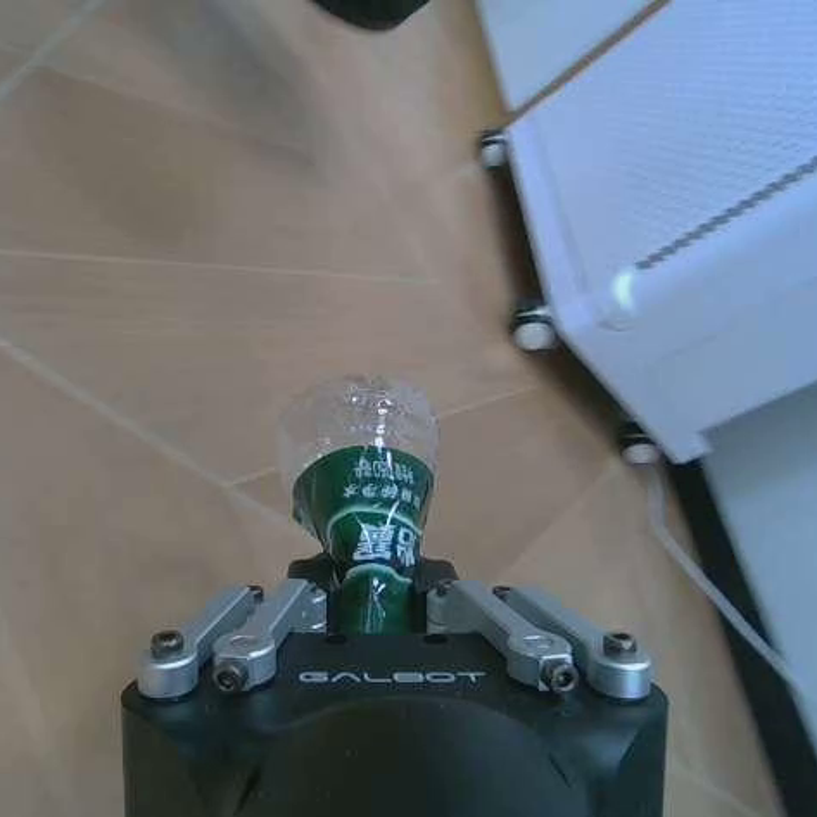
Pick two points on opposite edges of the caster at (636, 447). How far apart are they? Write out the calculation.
Physical size ≈ 6.7 cm
Opposite edges: (619, 430), (653, 464)
Size in the image = √((653 − 619)² + (464 − 430)²) = 48 px
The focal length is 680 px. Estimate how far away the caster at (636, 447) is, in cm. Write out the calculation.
Depth = focal length × physical size / size in the image = 680 × 6.7 / 48 = 94.9 cm
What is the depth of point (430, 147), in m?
0.974
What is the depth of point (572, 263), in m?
0.833
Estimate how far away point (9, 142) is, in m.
0.365
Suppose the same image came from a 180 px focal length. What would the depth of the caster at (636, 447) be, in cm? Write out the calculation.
Depth = focal length × physical size / size in the image = 180 × 6.7 / 48 = 25.1 cm
